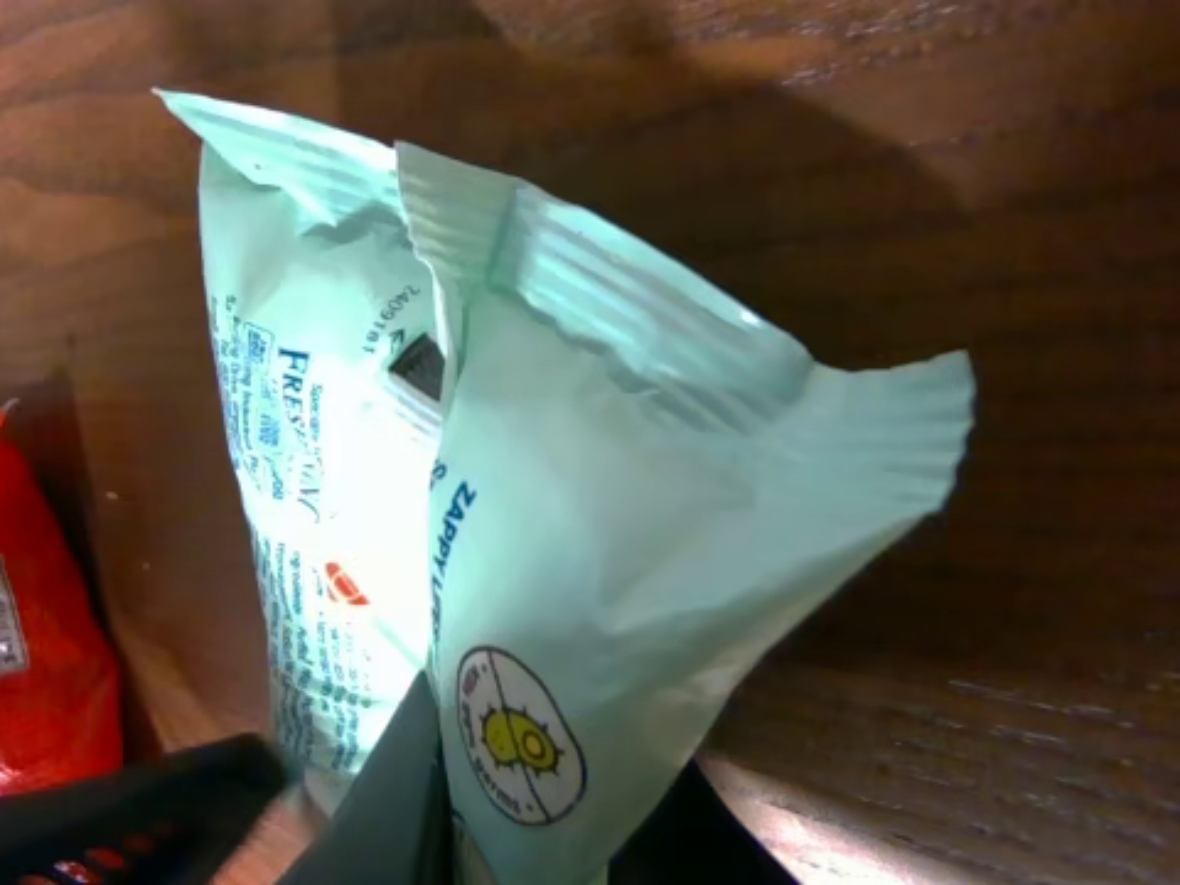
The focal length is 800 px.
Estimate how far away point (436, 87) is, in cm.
9.3
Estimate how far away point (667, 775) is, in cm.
6.3
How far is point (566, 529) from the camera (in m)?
0.065
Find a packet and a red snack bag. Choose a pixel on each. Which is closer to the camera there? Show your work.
Packet: at (682, 475), depth ≈ 6.6 cm
Red snack bag: at (6, 664), depth ≈ 18.4 cm
Compare the depths: 6.6 < 18.4
Answer: packet
